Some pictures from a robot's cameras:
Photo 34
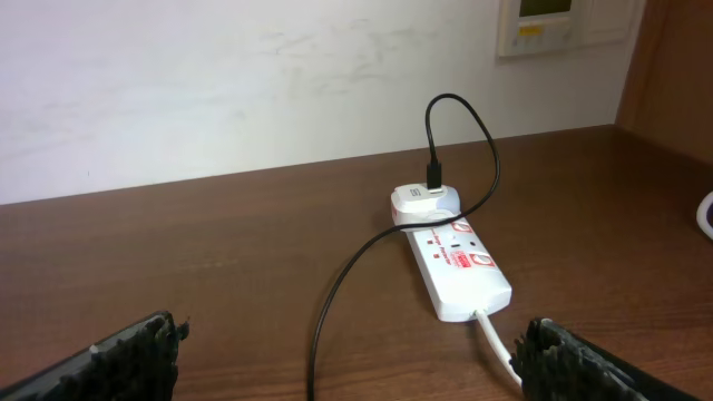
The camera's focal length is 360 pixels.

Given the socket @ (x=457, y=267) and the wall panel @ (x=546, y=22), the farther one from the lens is the wall panel.
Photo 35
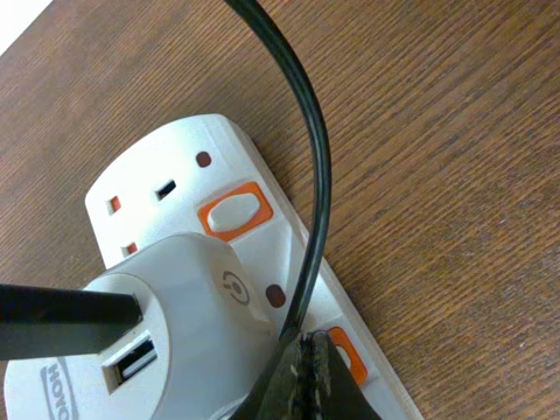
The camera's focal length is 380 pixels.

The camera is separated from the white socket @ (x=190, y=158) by 13.8 cm.
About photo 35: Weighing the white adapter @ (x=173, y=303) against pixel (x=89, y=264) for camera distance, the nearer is the white adapter @ (x=173, y=303).
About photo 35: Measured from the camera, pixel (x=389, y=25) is 14.7 cm away.
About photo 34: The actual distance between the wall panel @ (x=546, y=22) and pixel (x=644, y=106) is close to 23.0 cm.
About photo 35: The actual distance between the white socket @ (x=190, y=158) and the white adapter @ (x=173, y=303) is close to 6.6 cm.
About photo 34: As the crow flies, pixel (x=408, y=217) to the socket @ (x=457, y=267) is 7.3 cm.
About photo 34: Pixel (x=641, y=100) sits 61.0 cm from the camera.
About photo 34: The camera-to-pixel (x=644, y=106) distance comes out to 60.4 cm.
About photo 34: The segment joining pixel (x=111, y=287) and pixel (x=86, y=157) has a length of 30.0 cm.
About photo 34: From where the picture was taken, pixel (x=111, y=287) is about 38.9 cm away.
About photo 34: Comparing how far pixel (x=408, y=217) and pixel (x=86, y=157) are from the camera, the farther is pixel (x=86, y=157).
